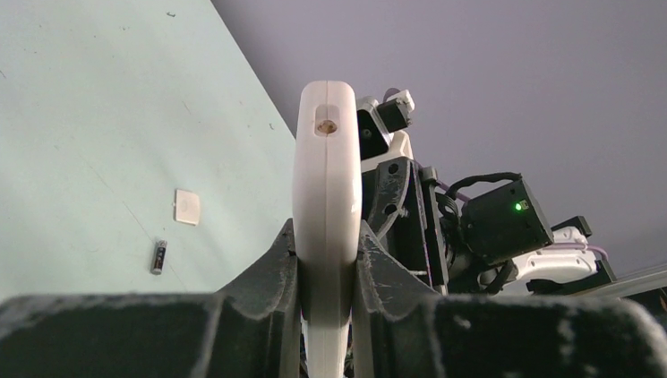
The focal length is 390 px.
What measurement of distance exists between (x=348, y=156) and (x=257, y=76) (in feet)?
2.852

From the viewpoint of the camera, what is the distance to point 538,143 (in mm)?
718

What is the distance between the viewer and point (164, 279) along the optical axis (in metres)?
0.471

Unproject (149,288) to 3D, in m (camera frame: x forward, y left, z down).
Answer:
(0.450, 0.215, 0.116)

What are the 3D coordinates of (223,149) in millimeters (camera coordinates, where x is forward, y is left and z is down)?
(653, 187, -68)

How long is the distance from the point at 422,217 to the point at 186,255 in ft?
1.193

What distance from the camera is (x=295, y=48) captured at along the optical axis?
846 mm

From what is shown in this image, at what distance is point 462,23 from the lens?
2.323 feet

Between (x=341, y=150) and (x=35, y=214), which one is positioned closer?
(x=341, y=150)

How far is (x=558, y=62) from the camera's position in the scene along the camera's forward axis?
26.26 inches

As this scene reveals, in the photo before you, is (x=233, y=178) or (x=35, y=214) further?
(x=233, y=178)

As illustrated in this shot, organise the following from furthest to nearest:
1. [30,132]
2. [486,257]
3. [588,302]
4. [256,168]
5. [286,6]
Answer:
[286,6] > [256,168] > [30,132] > [486,257] > [588,302]

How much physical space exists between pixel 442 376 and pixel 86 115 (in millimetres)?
562

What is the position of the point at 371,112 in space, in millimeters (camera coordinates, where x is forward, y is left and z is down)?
(286, -28, -57)

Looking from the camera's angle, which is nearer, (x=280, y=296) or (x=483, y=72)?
(x=280, y=296)

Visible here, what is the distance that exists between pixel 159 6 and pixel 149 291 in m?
0.515

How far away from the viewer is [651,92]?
62.9cm

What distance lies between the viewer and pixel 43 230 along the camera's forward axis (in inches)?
15.36

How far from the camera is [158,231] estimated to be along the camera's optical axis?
1.611 feet

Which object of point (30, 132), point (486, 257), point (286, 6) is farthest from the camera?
point (286, 6)

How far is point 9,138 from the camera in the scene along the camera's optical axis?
15.78 inches

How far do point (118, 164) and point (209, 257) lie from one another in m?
0.170
